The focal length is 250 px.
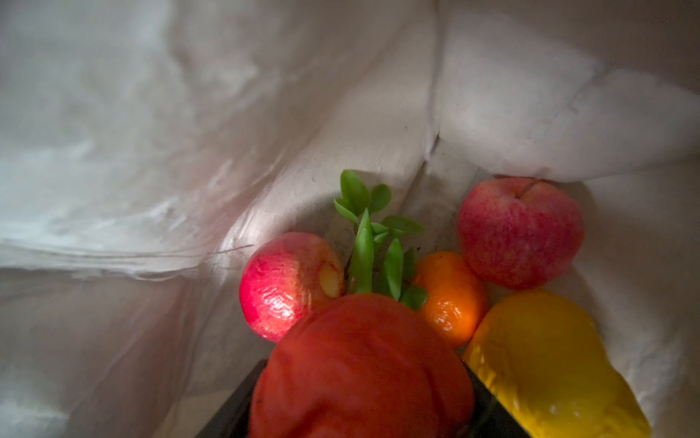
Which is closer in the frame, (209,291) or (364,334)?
(364,334)

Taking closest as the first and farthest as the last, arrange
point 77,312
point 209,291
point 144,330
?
point 77,312, point 144,330, point 209,291

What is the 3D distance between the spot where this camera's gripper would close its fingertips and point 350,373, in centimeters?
4.0

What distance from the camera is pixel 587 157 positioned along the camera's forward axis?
0.121 meters

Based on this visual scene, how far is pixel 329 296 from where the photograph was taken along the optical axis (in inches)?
4.94

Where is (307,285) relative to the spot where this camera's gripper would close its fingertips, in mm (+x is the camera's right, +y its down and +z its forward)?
(-22, -25, 24)

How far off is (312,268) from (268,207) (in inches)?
1.76

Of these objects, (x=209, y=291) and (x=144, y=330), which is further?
(x=209, y=291)

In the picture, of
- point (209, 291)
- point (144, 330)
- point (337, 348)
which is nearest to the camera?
point (337, 348)

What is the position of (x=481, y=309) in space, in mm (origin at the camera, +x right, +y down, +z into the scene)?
(77, 46, 152)

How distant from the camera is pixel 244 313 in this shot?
11.8cm

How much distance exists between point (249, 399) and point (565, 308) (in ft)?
0.462

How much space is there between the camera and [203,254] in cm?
13.4

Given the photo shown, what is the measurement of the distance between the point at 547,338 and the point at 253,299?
13.4 centimetres

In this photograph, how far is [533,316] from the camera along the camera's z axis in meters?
0.119

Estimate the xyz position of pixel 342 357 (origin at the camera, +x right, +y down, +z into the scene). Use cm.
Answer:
(-0.3, 3.0, 6.1)

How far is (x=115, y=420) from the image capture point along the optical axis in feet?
0.356

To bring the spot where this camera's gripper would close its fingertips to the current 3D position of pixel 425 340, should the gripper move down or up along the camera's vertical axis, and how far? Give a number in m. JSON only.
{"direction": "up", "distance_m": 0.021}

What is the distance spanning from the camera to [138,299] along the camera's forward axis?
115mm

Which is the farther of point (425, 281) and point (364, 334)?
point (425, 281)

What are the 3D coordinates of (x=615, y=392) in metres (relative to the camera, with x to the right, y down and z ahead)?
(0.102, 0.060, 0.096)

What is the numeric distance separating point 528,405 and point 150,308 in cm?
17.6

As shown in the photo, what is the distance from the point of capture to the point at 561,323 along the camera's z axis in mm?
112

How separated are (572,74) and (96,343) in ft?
0.712

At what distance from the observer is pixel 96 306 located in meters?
0.102

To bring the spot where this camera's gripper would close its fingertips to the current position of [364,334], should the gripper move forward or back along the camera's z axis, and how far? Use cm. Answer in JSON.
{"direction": "back", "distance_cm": 2.8}
